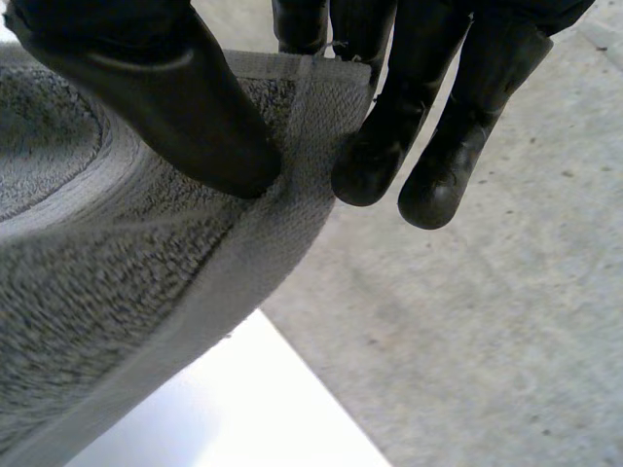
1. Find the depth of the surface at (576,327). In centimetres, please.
It's 49.0 cm away.
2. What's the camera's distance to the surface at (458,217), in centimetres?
Roughly 53.3 cm.
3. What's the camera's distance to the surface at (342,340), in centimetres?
Roughly 54.5 cm.
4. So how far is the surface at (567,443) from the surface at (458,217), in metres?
I'd say 0.334 m.
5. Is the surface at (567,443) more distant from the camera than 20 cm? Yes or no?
Yes
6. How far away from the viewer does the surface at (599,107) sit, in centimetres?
Maybe 45.6 cm.
